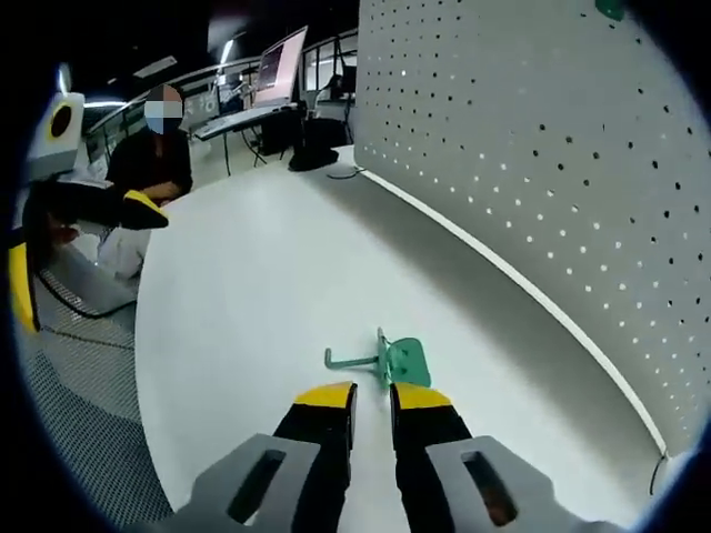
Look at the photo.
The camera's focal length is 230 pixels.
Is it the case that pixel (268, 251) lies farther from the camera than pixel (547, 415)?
Yep

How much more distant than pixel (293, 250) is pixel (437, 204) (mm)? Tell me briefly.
By about 39 mm.

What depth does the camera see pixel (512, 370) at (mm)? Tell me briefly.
147 mm, roughly.

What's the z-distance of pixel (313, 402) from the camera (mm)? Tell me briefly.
That's 81 mm.

